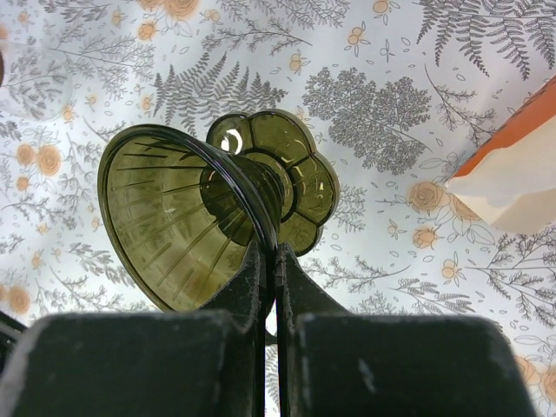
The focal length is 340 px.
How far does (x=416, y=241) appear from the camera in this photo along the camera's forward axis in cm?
32.2

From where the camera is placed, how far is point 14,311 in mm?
473

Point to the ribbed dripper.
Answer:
(187, 221)

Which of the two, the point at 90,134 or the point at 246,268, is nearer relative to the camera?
the point at 246,268

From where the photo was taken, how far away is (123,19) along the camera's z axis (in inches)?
15.50

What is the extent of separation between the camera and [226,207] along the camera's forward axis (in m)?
0.209

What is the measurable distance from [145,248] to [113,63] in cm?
31.4

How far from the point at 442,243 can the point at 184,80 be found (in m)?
0.318

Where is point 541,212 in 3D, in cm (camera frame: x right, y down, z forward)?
(18.7, 0.2, 23.8)

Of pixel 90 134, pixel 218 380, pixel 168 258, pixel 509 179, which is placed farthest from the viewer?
pixel 90 134

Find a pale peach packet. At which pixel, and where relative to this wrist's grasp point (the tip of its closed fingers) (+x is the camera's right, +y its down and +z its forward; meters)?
[508, 178], offset (0.163, -0.039, 0.084)

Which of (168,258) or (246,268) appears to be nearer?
(246,268)

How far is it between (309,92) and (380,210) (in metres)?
0.137

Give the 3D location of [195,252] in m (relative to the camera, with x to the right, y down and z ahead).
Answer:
(-0.049, 0.025, 0.203)

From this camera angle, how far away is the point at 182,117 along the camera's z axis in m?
0.381

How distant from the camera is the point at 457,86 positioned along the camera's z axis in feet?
0.997

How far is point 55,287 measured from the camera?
1.474 ft

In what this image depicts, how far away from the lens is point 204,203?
0.209 m

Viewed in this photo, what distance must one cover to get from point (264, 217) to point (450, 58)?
0.276 metres
